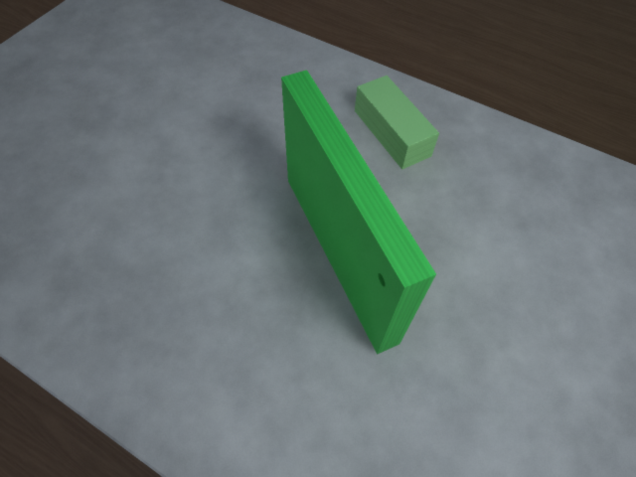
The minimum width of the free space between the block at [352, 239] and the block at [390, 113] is 9.9 centimeters.
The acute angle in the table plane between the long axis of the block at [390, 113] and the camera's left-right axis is 61 deg.
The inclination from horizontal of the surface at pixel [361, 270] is 90 deg.
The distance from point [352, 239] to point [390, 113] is 21.7 centimeters.
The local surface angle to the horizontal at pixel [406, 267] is 0 deg.
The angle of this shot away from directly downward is 31 deg.
